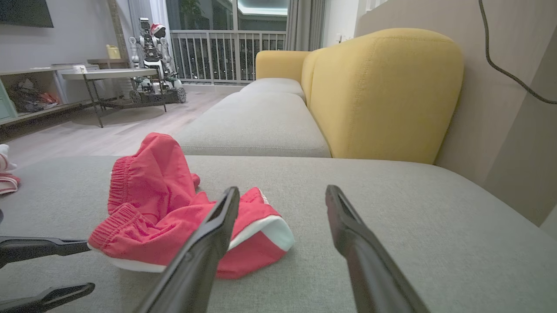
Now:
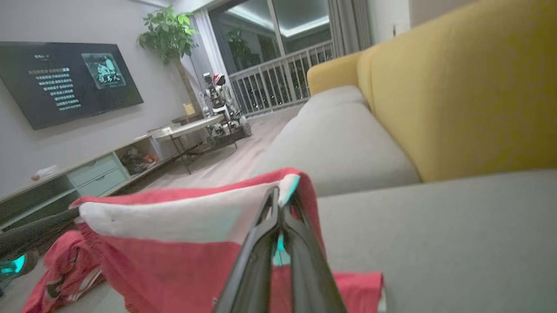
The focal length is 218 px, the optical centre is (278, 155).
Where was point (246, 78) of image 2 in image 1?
[190, 40]
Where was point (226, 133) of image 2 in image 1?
[155, 92]
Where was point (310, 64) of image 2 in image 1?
[261, 49]
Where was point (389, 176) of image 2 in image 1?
[309, 152]
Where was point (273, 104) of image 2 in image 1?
[215, 77]
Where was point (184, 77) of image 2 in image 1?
[115, 13]
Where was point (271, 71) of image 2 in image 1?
[220, 42]
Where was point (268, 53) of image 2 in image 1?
[219, 22]
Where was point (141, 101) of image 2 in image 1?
[50, 24]
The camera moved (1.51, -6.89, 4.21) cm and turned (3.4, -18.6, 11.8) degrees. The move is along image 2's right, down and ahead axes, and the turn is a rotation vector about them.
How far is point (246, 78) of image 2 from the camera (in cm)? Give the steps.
In image 1: (190, 40)
Lens distortion: small
With the camera's turn undone = (190, 40) rotated by (-3.4, 18.6, -11.8) degrees = (248, 76)
Parallax in x = 248 - 246 = 2 px, too small to triangulate
Depth by eye ≈ 405.8 cm
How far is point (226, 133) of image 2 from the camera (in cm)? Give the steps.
In image 1: (155, 92)
Lens distortion: small
With the camera's turn undone = (155, 92) rotated by (-3.4, 18.6, -11.8) degrees = (229, 129)
Parallax in y = 129 - 133 = -4 px, too small to triangulate
Depth by eye ≈ 317.0 cm
